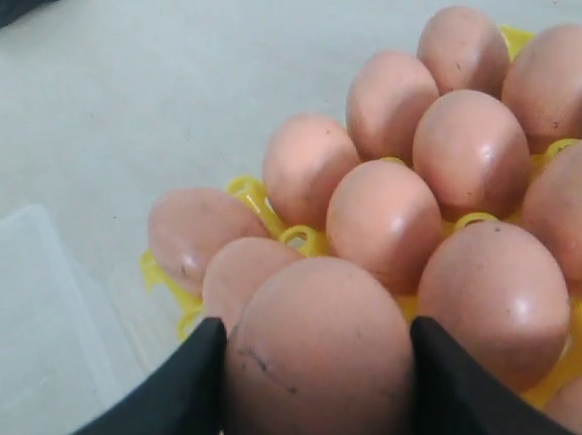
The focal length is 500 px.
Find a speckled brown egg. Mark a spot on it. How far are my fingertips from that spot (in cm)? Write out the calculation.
Where the fingertips would meet: at (318, 352), depth ≈ 12.0 cm
Speckled brown egg: at (318, 384), depth ≈ 8.7 cm
Forward = object depth - fingertip depth = 8.7 - 12.0 = -3.3 cm
Right of the fingertips ≈ 0.0 cm
Down from the fingertips ≈ -0.3 cm
Straight-line distance = sqrt(forward^2 + right^2 + down^2) = sqrt((-3.3)^2 + 0.0^2 + (-0.3)^2) = 3.3 cm
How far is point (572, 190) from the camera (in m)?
0.149
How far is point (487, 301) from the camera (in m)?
0.135
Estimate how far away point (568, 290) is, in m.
0.156
